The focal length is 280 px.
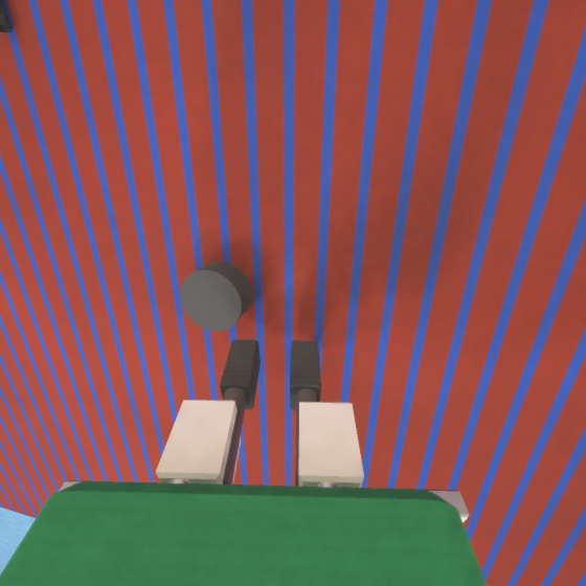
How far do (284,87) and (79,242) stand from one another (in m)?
0.123

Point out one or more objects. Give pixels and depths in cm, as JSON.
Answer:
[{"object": "cap", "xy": [216, 296], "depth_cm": 11.9}]

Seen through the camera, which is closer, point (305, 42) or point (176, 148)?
point (305, 42)

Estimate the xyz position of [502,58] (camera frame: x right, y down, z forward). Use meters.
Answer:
(0.062, -0.070, 0.084)

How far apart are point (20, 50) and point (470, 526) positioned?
30.7 cm

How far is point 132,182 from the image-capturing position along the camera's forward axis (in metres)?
0.124

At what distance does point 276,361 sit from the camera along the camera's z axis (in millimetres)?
141

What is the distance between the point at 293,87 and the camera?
98mm

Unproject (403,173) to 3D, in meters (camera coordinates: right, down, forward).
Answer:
(0.039, -0.043, 0.100)

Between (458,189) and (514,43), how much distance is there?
1.61 inches

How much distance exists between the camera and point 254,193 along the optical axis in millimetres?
114

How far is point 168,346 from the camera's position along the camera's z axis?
153 mm

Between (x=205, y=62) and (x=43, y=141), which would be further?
(x=43, y=141)

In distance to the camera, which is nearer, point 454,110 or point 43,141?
point 454,110

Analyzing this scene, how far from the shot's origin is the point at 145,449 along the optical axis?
190 mm

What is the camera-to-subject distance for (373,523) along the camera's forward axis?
0.176 feet

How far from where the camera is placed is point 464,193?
98 millimetres

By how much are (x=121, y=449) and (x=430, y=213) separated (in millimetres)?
238
